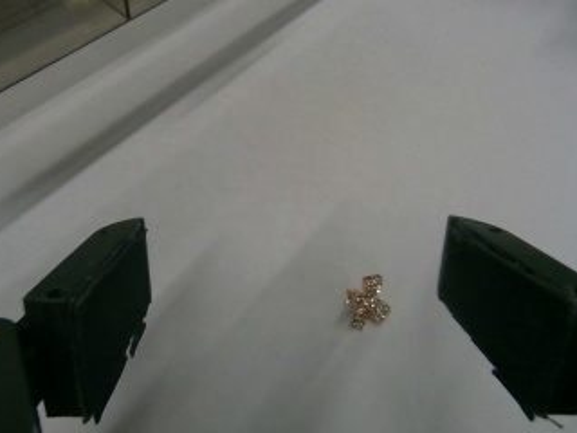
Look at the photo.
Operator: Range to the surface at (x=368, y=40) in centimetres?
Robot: 19.6
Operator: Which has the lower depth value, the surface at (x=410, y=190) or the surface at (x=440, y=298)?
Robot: surface at (x=440, y=298)
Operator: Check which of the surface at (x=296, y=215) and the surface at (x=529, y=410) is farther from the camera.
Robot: surface at (x=296, y=215)
